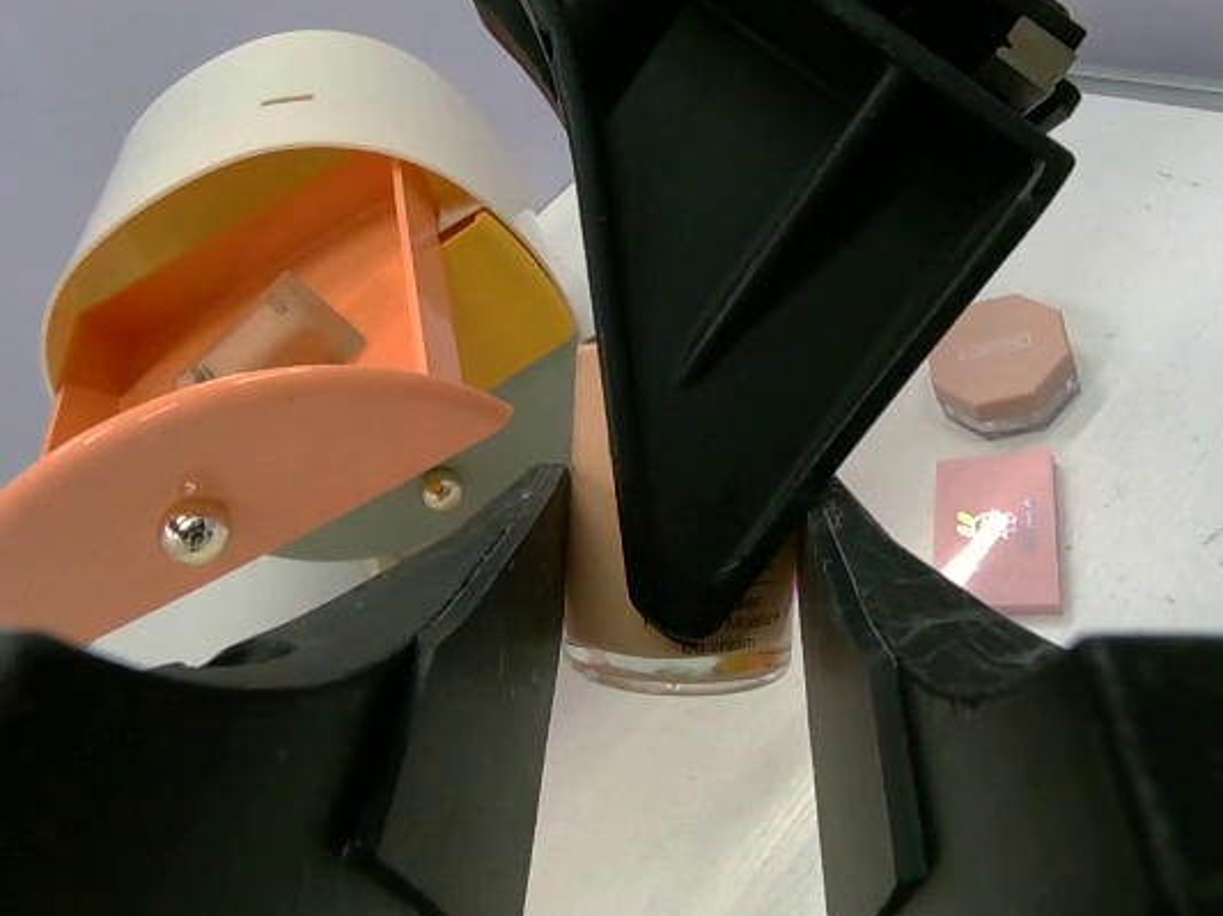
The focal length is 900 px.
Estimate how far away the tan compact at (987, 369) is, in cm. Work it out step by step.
Real size ~ 6.2 cm
Edge pixels: (932, 382), (1069, 352)
Apparent size = sqrt((1069 - 932)**2 + (382 - 352)**2) = 140 px
Depth = focal length * real size / apparent size = 900 * 6.2 / 140 = 39.9 cm
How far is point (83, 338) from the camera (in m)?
0.40
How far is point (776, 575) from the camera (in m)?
0.14
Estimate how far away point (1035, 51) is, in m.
0.12
